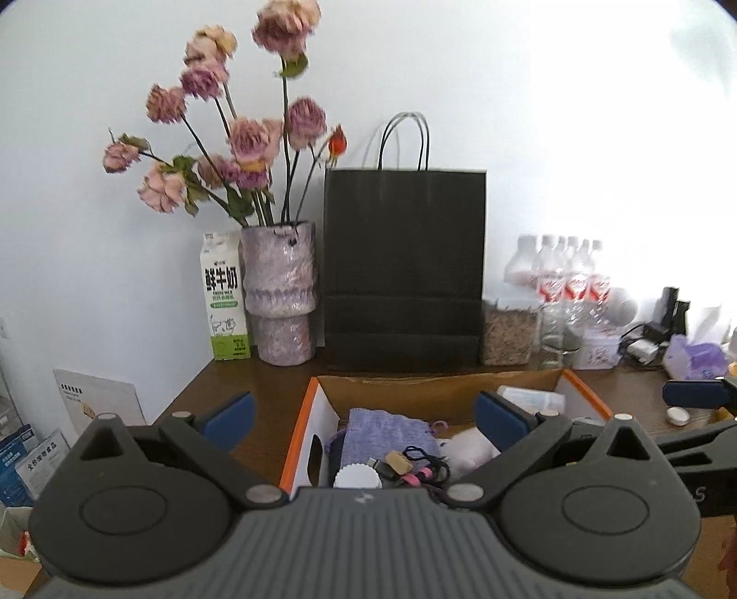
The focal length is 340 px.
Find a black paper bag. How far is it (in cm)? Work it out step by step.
Location: (403, 279)
Endpoints: (325, 249), (483, 251)
Span in pixels = √((483 - 325)² + (251 - 249)²) = 158 px
Physical span ≈ 24.7 cm
Depth = focal length × physical span / span in pixels = 340 × 24.7 / 158 = 53.2 cm
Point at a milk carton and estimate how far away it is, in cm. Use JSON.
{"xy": [219, 256], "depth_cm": 55.3}
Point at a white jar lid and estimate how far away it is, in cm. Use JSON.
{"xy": [354, 475], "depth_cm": 26.9}
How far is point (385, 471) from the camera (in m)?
0.279
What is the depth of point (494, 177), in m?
0.575
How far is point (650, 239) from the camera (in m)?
0.575
